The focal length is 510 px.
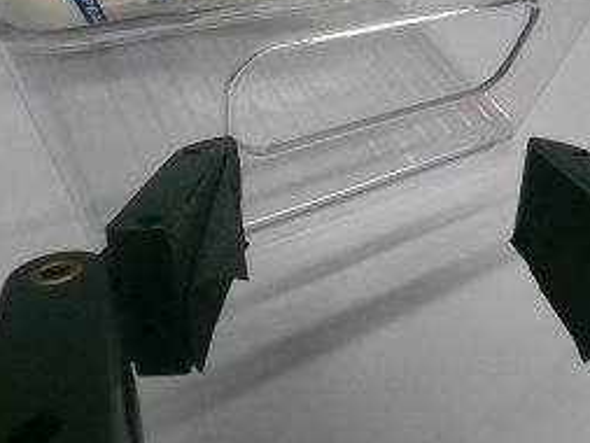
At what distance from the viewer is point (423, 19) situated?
0.11 m

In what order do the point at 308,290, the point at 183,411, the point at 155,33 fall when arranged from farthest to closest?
1. the point at 308,290
2. the point at 183,411
3. the point at 155,33

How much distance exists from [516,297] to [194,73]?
11.6 centimetres

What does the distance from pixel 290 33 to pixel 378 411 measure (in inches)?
3.67

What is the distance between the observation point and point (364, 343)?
0.14 metres

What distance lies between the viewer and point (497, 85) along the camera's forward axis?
0.15 metres

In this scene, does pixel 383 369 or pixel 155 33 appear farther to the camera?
pixel 383 369

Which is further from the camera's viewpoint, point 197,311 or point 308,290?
point 308,290

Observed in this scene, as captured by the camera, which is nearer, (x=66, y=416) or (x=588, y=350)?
(x=66, y=416)

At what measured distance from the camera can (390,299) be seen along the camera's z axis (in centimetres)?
14.6

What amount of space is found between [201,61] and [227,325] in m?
0.07

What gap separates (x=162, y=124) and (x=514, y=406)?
11.4cm

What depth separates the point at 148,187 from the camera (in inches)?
3.31

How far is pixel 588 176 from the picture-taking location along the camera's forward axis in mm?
84

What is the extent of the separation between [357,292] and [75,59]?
95mm

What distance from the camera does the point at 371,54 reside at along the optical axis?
20.5 centimetres

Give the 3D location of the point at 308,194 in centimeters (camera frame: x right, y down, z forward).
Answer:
(0.5, -0.9, 16.2)

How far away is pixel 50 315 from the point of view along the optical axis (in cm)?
6.7

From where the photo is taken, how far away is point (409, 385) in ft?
0.43

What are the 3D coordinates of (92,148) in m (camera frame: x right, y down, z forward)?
(-0.038, -0.014, 0.100)

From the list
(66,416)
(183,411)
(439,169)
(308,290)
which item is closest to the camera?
(66,416)

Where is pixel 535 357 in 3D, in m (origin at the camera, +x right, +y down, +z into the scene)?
(0.070, 0.040, 0.140)
